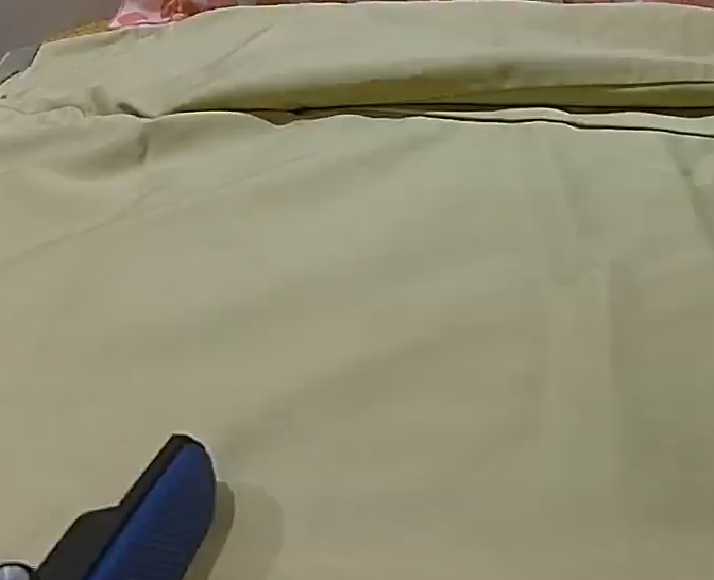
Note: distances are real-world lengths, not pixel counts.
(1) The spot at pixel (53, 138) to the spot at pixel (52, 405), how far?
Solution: 6.6 inches
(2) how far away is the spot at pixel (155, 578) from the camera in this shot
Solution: 3.5 inches
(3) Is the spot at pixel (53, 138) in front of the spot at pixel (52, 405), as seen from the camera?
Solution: no
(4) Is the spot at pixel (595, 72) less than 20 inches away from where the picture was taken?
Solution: yes
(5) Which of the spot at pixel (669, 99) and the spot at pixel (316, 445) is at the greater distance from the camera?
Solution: the spot at pixel (669, 99)
